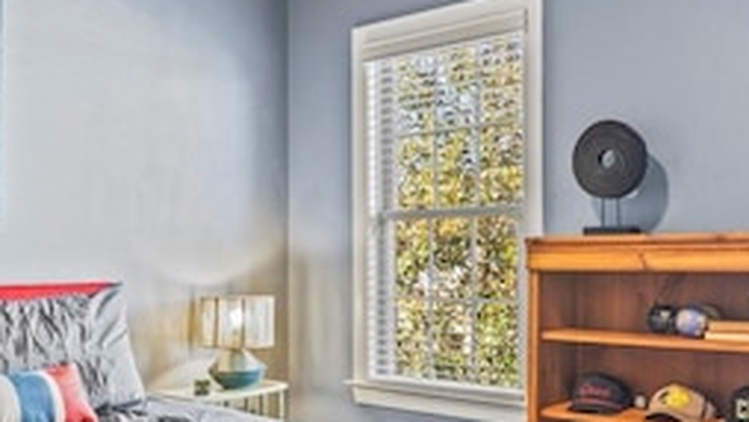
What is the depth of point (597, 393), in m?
3.097
